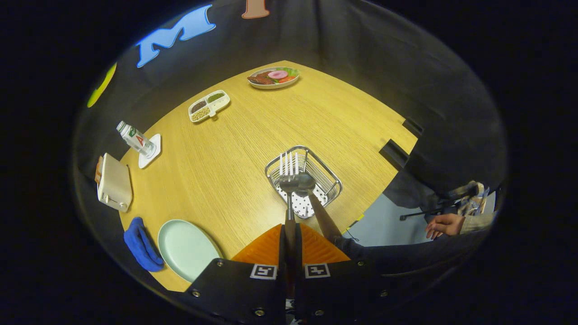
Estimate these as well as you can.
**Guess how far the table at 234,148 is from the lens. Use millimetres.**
Approximately 334 mm.

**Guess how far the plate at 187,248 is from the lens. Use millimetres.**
Approximately 198 mm.

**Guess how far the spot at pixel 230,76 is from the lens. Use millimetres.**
Approximately 553 mm.

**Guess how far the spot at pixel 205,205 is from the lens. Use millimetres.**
Approximately 264 mm.

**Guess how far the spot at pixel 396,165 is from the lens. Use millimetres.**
Approximately 266 mm.

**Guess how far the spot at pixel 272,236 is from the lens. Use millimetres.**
Approximately 113 mm.

